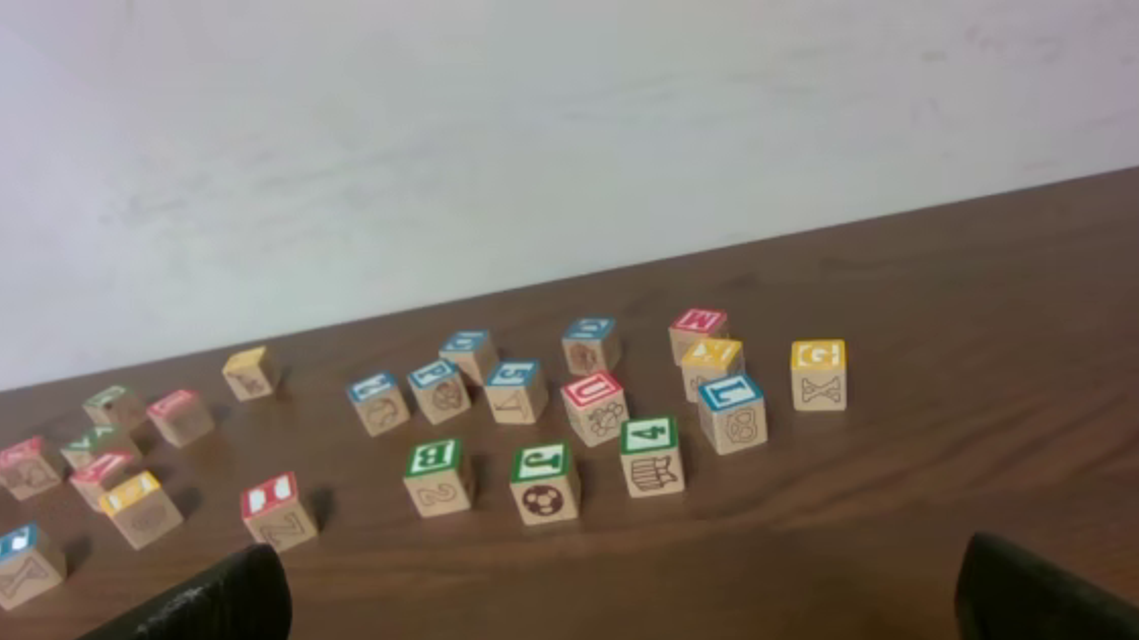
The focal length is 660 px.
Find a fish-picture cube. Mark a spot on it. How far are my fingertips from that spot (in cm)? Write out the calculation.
Where the fingertips would meet: at (609, 605), depth ≈ 9.5 cm
Fish-picture cube: at (19, 561), depth ≈ 36.9 cm
Forward = object depth - fingertip depth = 36.9 - 9.5 = 27.4 cm
Right of the fingertips ≈ -33.4 cm
Down from the fingertips ≈ 7.7 cm
Total distance = sqrt(forward^2 + right^2 + down^2) = sqrt(27.4^2 + (-33.4)^2 + 7.7^2) = 43.9 cm
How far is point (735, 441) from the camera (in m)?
0.368
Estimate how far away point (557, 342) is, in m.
0.521
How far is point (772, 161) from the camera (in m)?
0.587
